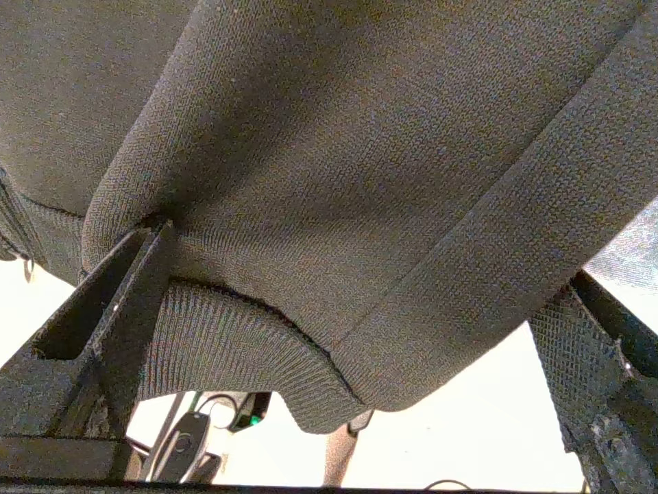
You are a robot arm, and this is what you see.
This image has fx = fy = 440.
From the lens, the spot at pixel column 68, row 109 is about 13.4 centimeters away.
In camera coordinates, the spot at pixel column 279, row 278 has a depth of 12.8 centimeters.
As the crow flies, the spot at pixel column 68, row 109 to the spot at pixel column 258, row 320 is 8.9 centimeters.
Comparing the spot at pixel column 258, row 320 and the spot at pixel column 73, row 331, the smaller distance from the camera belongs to the spot at pixel column 73, row 331.
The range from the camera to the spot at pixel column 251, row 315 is 13.2 centimeters.
